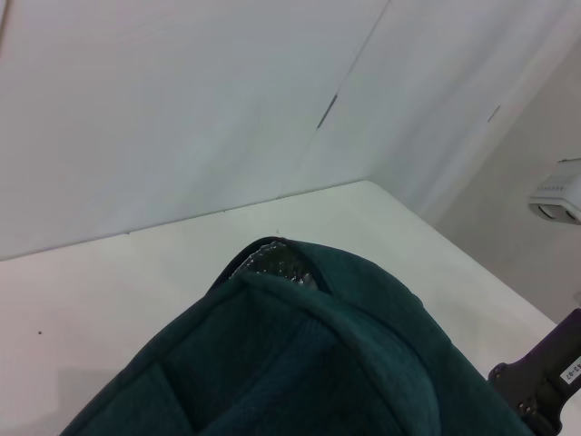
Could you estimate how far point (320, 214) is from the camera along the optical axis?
0.72 metres

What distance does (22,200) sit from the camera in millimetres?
373

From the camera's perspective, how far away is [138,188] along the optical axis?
0.46 m

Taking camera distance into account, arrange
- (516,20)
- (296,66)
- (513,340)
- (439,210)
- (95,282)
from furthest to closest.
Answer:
(439,210)
(516,20)
(513,340)
(296,66)
(95,282)

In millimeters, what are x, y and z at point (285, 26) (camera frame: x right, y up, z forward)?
(1, 154, 443)

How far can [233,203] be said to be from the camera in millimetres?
608

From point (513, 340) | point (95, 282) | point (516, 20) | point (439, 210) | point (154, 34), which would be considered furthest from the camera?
point (439, 210)

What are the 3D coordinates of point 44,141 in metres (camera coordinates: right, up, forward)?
(-0.151, 0.050, 0.350)

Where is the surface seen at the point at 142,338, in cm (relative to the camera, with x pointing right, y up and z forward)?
(-10.5, -8.7, 40.8)

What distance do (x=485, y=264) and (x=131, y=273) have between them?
52.38 inches

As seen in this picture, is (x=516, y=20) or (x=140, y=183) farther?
(x=516, y=20)

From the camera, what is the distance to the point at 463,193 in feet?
5.17

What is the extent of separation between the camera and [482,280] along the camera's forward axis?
0.82 metres

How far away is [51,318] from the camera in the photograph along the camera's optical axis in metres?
0.38

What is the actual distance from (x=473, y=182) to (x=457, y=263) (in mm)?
806

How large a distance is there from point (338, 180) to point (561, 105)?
2.934ft

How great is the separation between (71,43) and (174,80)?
92 mm

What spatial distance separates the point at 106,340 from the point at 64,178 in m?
0.12

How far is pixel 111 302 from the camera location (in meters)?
0.42

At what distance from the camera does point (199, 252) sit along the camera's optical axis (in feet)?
1.72

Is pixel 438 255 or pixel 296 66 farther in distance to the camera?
pixel 438 255

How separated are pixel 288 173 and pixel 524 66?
698 mm

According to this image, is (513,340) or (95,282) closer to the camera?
(95,282)
